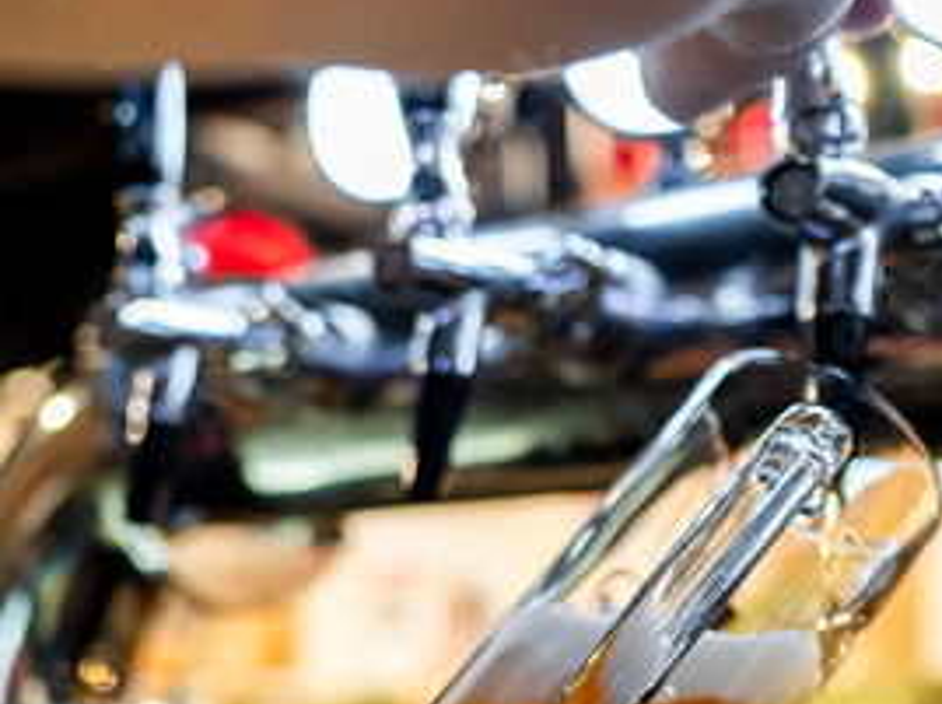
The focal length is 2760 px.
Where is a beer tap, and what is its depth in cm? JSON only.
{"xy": [141, 288], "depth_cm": 91.9}
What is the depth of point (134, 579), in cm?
96.9
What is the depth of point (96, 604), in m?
0.957
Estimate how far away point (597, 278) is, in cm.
80.6
